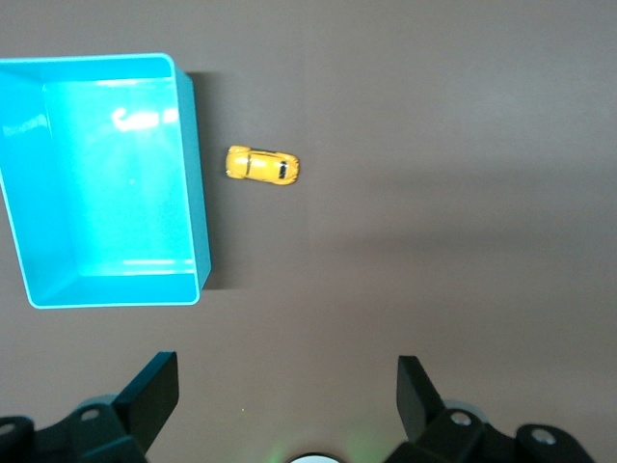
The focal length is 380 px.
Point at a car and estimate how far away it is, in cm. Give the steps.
Pixel: (262, 166)
Endpoints: (225, 160), (299, 171)
Size in pixels = √((299 - 225)² + (171 - 160)²) = 75 px
Real size ≈ 10.8 cm
Depth = focal length × real size / size in pixels = 380 × 10.8 / 75 = 54.7 cm
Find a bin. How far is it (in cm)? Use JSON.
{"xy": [199, 175], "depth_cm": 55.0}
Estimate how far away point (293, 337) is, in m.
0.635
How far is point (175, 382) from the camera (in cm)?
15.2
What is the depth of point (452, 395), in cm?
66.4
